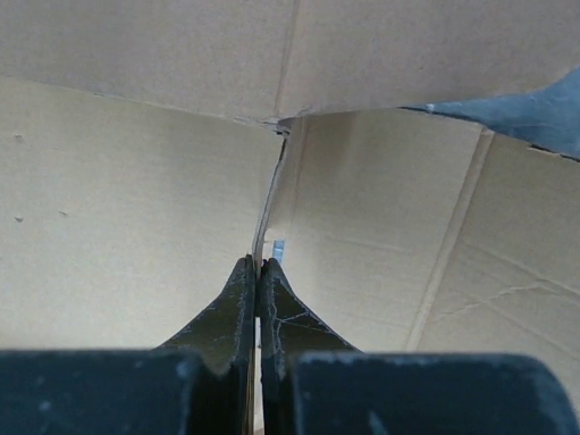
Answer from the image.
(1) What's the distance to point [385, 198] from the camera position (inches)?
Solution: The z-distance from the camera to point [385, 198] is 6.7 inches.
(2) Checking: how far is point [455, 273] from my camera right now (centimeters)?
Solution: The distance between the lens and point [455, 273] is 18.2 centimeters.
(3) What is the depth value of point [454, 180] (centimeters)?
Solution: The estimated depth of point [454, 180] from the camera is 16.4 centimeters.
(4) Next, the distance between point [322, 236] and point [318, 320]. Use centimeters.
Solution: distance from point [322, 236] to point [318, 320] is roughly 8.7 centimeters
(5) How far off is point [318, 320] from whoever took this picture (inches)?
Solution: From the lens, point [318, 320] is about 3.7 inches away.
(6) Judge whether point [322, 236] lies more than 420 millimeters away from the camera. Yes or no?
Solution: no
